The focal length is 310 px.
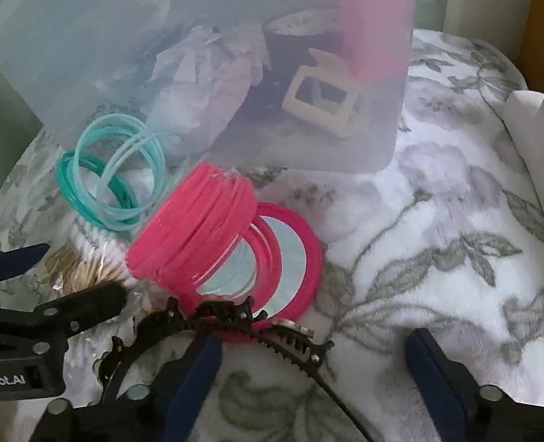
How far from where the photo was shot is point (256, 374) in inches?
4.40

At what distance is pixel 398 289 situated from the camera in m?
0.118

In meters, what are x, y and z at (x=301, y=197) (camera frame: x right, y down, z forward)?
(0.015, -0.012, 0.158)

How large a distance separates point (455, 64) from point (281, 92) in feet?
0.685

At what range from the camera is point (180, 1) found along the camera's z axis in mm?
92

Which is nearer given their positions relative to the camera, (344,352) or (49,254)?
(344,352)

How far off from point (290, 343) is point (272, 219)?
0.065 meters

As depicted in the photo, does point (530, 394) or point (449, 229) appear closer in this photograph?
point (530, 394)

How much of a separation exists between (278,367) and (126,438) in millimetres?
71

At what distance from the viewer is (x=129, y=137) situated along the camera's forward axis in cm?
16.0

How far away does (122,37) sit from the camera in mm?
110

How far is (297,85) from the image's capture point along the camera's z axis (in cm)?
12.2

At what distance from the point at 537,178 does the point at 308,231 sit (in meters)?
0.138

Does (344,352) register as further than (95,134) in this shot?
No

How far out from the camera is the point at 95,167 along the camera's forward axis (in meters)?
0.166

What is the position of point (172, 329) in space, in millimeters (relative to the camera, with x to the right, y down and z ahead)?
(-44, 45, 121)

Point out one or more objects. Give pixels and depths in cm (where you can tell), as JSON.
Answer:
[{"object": "floral blanket", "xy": [430, 256], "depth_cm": 12.3}, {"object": "black headband", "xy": [352, 416], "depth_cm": 9.2}, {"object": "pink-rimmed mirror", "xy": [291, 266]}]

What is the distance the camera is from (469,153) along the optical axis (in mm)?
152
